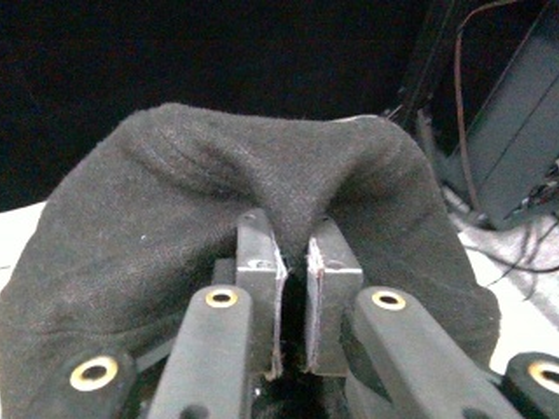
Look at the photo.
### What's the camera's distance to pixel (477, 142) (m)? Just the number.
1.31

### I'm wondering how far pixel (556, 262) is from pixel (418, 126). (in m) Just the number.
0.65

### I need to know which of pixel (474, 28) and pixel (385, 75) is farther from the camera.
pixel (385, 75)

